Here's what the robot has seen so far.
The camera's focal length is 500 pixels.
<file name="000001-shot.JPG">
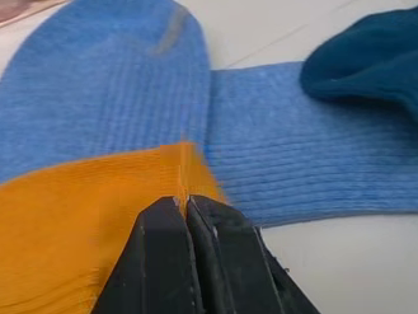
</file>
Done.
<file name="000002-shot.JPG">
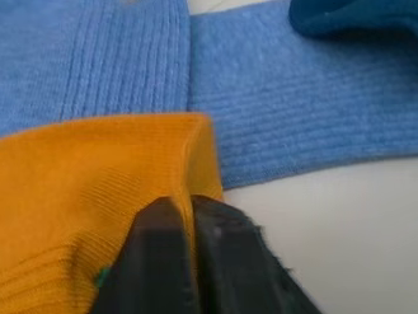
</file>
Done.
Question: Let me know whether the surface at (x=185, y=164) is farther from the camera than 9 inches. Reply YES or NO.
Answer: NO

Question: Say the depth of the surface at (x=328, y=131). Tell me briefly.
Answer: It's 5.0 inches away.

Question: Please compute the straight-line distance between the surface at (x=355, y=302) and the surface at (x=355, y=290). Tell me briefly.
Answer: 0.1 inches or so.

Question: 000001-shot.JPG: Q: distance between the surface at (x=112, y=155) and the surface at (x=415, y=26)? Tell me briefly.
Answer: ~4.6 inches

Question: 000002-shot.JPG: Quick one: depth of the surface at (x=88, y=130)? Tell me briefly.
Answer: I'd estimate 4.8 inches.

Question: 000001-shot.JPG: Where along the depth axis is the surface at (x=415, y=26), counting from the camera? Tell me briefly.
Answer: Depth: 7.3 inches.

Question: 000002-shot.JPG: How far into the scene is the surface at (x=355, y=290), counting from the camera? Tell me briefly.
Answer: The depth is 4.0 inches.

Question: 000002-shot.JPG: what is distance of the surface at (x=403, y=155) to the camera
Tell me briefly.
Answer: Maybe 4.9 inches.

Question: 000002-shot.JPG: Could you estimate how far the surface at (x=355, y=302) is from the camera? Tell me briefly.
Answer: It's about 4.0 inches away.

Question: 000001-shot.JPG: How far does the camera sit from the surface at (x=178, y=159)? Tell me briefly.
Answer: It's 5.2 inches away.

